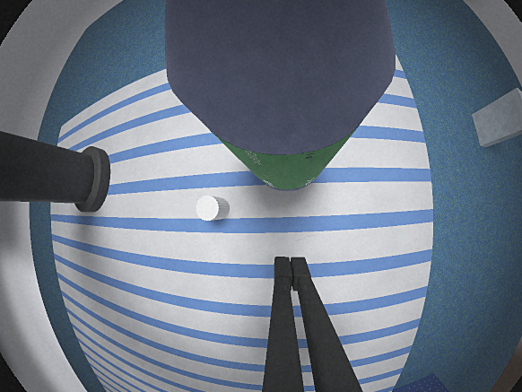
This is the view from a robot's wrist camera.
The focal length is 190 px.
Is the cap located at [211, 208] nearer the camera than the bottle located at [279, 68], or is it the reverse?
Pretty sure it's the bottle.
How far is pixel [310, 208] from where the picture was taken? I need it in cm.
15.6cm, roughly.
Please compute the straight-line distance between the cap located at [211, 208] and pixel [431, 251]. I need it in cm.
Around 21.1cm.
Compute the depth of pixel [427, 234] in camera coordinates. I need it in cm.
It's roughly 13.6cm from the lens.
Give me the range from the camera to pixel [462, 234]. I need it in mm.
Pixel [462, 234] sits about 796mm away.
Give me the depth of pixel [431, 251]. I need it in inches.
Depth: 5.2in.
